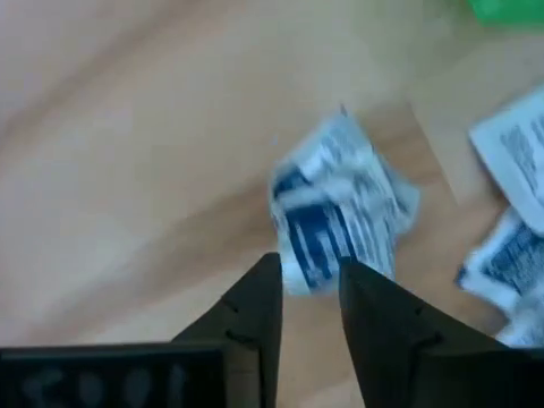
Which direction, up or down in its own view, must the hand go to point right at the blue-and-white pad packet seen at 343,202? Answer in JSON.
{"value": "up"}
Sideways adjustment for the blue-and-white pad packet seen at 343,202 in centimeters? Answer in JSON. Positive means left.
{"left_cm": -0.8}
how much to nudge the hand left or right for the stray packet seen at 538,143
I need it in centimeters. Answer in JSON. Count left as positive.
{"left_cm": -7.4}
